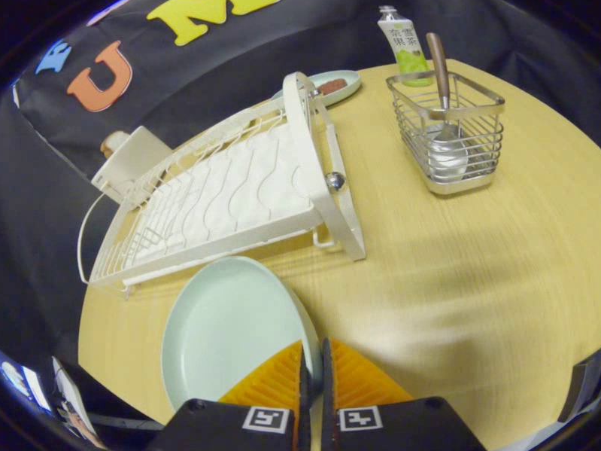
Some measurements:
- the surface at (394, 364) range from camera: 11.8 cm
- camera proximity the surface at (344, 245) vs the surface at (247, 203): the surface at (344, 245)
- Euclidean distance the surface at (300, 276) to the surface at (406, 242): 9.0 cm
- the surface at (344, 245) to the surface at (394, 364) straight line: 9.7 cm
